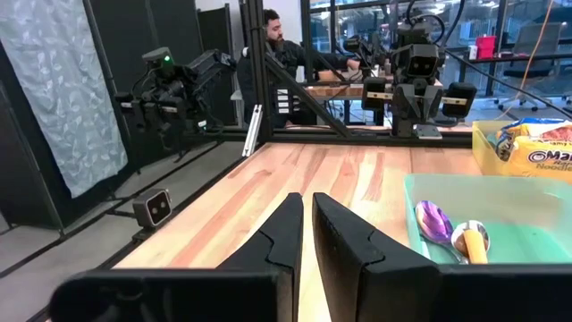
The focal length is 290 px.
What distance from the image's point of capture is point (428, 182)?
0.400m

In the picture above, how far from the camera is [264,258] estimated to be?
61 mm

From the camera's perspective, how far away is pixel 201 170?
278.5 centimetres

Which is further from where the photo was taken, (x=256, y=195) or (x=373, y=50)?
(x=373, y=50)

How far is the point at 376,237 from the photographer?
7.0 centimetres

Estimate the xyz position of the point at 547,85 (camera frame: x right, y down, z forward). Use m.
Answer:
(3.005, -0.845, 3.299)

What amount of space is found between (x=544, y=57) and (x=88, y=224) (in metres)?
4.716

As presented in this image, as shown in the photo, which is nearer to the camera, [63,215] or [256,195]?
[256,195]

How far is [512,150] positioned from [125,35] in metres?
2.777

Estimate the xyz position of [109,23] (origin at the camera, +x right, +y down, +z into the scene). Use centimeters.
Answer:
(-136.2, -105.6, 224.8)

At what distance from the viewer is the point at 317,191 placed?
20.59 inches

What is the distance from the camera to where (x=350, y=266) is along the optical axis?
66 millimetres

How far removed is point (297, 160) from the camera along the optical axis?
67.7cm

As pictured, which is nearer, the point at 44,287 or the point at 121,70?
the point at 44,287

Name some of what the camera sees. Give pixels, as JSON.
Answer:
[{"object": "person", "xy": [277, 40]}]

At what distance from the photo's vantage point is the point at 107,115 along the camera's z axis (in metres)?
2.295

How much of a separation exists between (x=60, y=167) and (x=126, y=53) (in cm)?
106.9

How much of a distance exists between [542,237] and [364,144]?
1.360ft
